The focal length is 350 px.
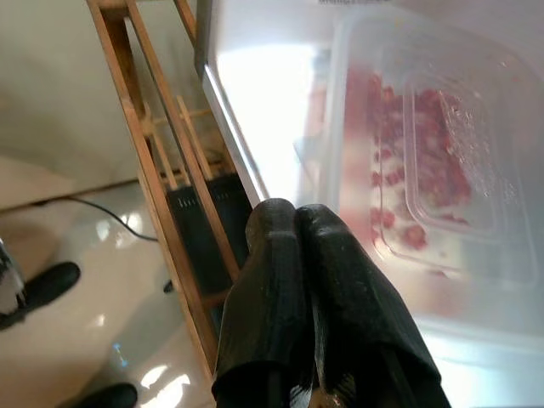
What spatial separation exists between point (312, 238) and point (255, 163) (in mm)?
102

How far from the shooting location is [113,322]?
2.293 feet

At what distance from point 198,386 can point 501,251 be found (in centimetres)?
69.5

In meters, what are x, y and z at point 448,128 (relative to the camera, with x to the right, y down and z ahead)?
(0.093, -0.037, 0.180)

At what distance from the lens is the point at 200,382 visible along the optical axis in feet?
2.295

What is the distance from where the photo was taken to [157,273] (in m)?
0.754

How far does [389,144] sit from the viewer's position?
0.169 meters

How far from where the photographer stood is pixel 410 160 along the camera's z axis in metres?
0.167

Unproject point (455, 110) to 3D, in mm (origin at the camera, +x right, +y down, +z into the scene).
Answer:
(99, -48, 185)

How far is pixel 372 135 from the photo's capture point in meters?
0.170

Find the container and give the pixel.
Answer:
(425, 144)

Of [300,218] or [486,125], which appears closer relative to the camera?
[300,218]

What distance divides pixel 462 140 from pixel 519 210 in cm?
4.4

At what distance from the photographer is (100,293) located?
71.4cm

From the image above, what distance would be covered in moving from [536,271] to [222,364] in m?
0.164

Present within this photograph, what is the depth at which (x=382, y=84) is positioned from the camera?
0.183 m

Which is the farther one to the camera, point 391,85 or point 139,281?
point 139,281
